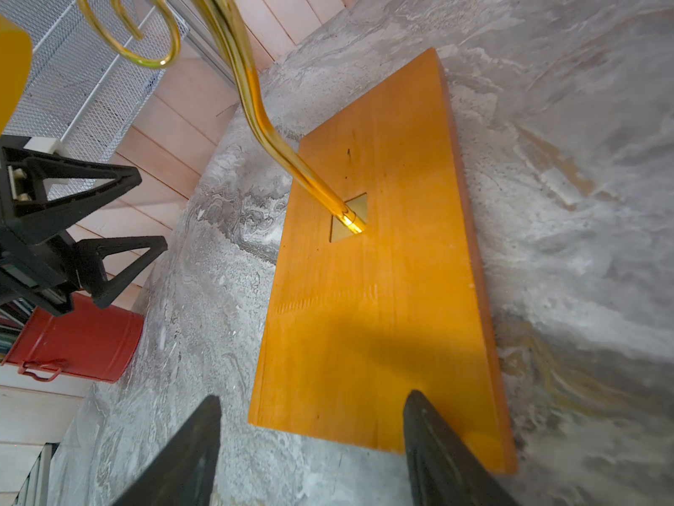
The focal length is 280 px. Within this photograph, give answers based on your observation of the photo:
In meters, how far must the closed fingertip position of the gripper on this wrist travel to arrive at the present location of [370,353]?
0.04

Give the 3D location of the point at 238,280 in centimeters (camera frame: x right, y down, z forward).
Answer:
(-9.5, 2.4, 26.1)

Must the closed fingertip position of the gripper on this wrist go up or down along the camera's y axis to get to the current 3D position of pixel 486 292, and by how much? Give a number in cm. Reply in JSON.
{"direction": "up", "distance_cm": 3.4}

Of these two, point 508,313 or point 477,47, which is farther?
point 477,47

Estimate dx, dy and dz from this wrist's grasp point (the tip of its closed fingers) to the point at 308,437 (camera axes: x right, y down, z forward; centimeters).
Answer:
(-0.6, 4.1, 5.3)

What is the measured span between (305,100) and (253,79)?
10.70 inches

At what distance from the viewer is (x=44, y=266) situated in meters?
0.17

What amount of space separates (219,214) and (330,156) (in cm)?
21.8

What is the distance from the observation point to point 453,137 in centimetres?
15.2

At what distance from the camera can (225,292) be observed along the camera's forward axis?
0.27 m

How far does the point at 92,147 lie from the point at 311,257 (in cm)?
43.3

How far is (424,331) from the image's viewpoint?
11.5cm

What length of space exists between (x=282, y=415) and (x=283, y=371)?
20 mm

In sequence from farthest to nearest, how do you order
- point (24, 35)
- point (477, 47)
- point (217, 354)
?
point (217, 354) → point (477, 47) → point (24, 35)

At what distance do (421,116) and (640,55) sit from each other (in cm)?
8.4

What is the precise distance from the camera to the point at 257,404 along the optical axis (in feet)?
0.50

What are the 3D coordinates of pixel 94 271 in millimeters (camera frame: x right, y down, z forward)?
(-209, 15, 222)

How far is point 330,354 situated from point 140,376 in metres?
0.30

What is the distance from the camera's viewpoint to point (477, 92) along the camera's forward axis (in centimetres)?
17.4

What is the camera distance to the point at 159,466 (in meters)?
0.06

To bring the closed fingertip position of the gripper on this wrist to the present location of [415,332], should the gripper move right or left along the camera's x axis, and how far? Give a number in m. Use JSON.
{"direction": "right", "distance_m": 0.040}

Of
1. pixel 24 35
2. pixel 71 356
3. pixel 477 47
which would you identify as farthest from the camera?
pixel 71 356

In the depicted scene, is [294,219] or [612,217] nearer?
[612,217]

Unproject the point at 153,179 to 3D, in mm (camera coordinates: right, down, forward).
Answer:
(-351, -131, 504)

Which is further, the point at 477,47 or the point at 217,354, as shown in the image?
the point at 217,354

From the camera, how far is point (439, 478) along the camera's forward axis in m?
0.08

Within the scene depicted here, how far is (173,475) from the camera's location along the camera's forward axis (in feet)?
0.20
